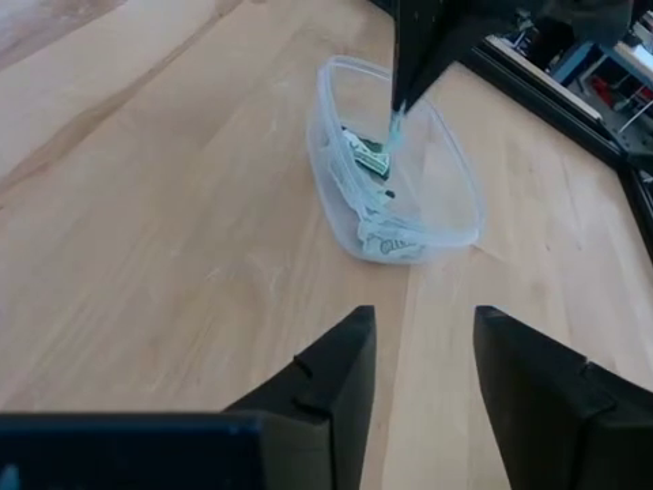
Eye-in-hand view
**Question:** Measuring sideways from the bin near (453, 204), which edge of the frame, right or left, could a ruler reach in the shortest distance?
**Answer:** right

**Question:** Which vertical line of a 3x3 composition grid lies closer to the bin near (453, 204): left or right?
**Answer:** right

